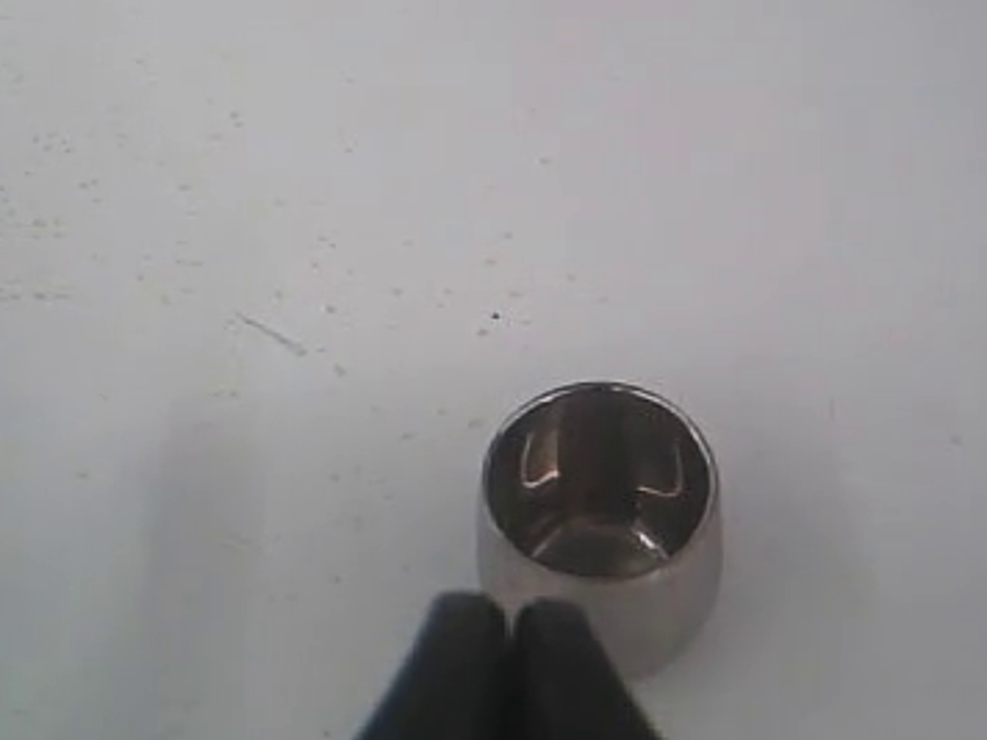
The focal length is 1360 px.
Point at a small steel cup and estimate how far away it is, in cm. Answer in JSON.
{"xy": [603, 500], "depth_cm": 44.1}
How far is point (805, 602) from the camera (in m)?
0.438
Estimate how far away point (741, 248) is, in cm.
53.7
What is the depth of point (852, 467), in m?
0.469
